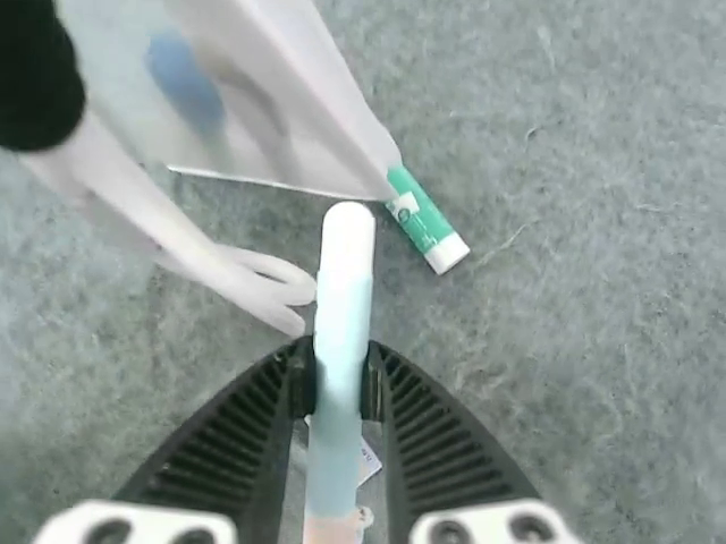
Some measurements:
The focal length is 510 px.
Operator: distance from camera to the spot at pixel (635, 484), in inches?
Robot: 9.5 in.
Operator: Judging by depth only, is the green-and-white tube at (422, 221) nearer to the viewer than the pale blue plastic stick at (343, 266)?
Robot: No.
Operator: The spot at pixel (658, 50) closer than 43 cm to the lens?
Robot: Yes.
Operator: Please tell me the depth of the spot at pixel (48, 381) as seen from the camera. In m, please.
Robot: 0.235 m.
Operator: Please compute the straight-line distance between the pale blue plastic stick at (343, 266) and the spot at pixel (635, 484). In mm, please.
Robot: 202 mm.
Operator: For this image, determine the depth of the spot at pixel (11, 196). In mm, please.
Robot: 261 mm.
